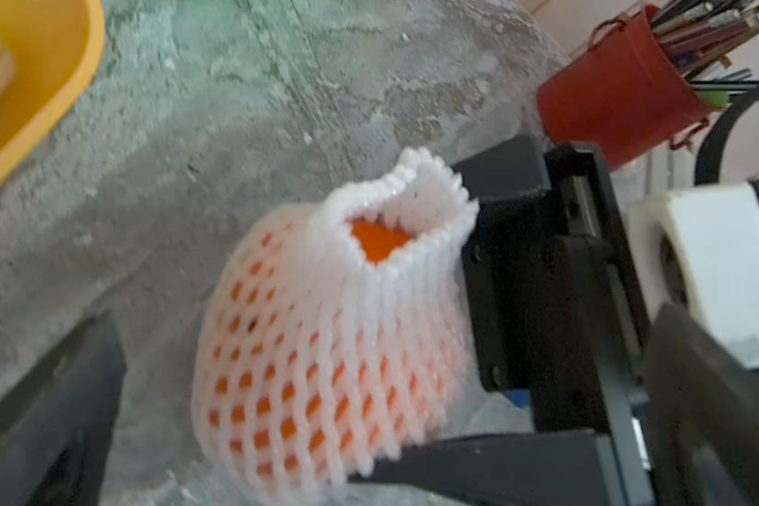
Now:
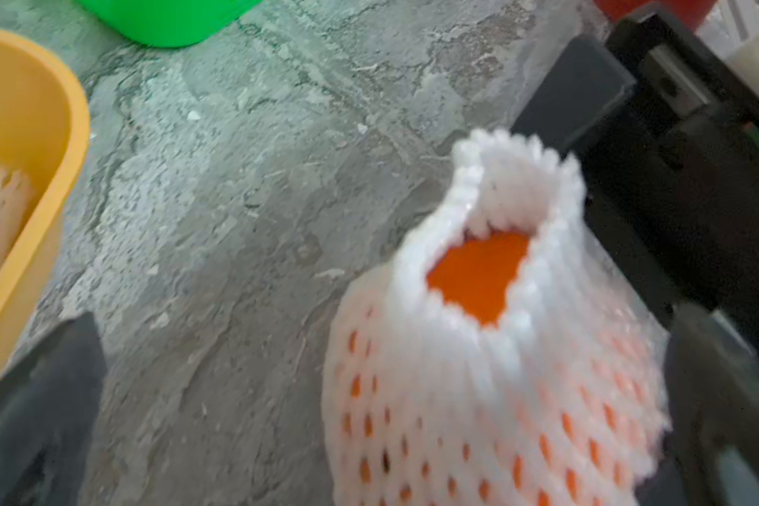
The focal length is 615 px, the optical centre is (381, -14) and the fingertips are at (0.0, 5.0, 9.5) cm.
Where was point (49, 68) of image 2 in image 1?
out of view
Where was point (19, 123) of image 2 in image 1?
[32, 14]
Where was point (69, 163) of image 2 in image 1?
[79, 90]
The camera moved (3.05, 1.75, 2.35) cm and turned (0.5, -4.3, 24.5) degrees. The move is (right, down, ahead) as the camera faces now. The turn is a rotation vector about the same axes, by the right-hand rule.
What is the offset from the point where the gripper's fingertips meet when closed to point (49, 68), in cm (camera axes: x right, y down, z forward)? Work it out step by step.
Same point in image 1: out of view, so can't triangulate
Depth ≈ 21.4 cm
Right of the camera ≈ -11.5 cm
Down from the camera ≈ 2.7 cm
Offset = (right, down, depth) − fingertips = (-11.5, 2.7, 21.4) − (0.0, 5.0, 9.5) = (-11.5, -2.3, 11.9) cm
Is that point where the fingertips would close? no
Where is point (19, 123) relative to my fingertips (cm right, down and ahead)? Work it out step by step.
Same point in image 1: (32, 14)
Lens distortion: small
Without the rotation = (32, 14) rotated by (-0.5, 4.3, -24.5) degrees = (131, 146)
Shift in x = 131 − 19 = 112 px
Pixels from centre = 131 − 381 = -250 px
Depth = (focal length × move right − pixels from centre × move ahead) ÷ shift = (615 × 3.05 − (-250) × 2.35) ÷ 112 = (1875.75 − (-587.5)) ÷ 112 = 2463.25 ÷ 112 = 22.0 cm
Right of the camera ≈ -12.9 cm
Down from the camera ≈ 4.6 cm
Offset = (right, down, depth) − fingertips = (-12.9, 4.6, 22.0) − (0.0, 5.0, 9.5) = (-12.9, -0.4, 12.5) cm
Is that point where the fingertips would close? no
